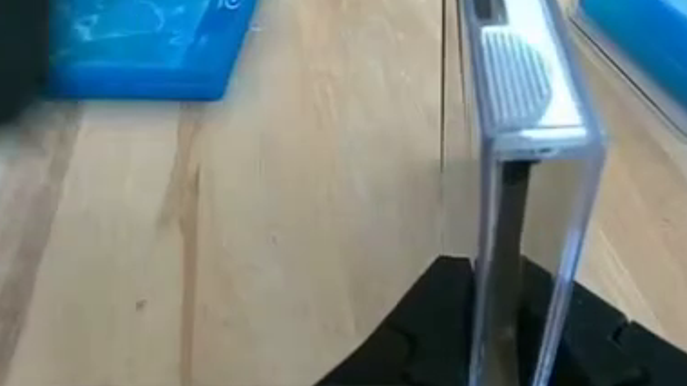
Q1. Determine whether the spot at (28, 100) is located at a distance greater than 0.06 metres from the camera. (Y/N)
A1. Y

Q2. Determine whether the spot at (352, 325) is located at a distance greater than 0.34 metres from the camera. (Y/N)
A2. N

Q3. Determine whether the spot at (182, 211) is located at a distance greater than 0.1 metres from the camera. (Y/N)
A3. Y

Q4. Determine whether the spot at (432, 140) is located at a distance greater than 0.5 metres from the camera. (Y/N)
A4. N

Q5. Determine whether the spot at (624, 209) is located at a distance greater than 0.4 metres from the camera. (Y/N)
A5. N

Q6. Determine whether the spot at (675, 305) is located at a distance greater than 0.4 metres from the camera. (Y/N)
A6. N

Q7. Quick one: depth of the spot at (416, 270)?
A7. 0.193 metres

